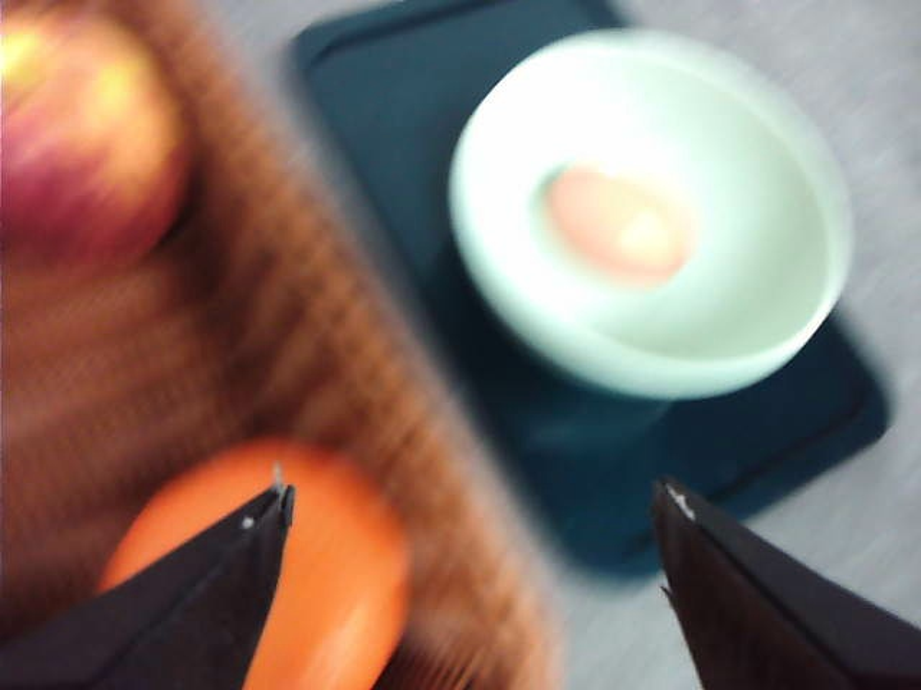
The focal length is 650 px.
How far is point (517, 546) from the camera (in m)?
0.238
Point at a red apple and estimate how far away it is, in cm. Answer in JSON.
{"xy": [94, 125], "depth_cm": 18.4}
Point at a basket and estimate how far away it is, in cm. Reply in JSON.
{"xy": [253, 327], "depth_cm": 22.9}
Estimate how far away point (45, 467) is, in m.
0.211
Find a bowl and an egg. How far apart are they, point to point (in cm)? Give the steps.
Bowl: pixel (656, 108), depth ≈ 28.2 cm
Egg: pixel (622, 223), depth ≈ 27.4 cm
Difference in the image plane ≈ 5.3 cm
Depth difference = 28.2 − 27.4 = 0.8 cm
Straight-line distance = √(difference in the image plane² + depth difference²) = √(5.3² + 0.8²) = 5.4 cm
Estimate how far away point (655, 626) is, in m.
0.239
